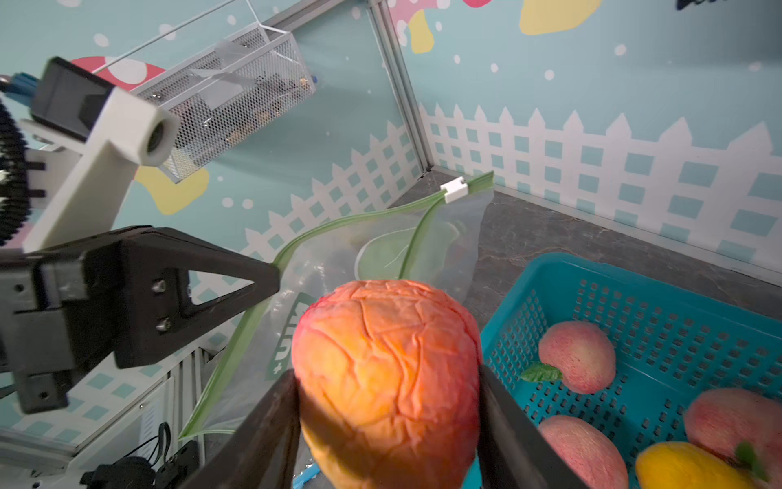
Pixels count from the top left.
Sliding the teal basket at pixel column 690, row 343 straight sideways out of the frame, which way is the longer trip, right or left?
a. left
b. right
a

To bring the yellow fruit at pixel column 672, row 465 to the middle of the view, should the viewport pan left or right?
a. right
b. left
a

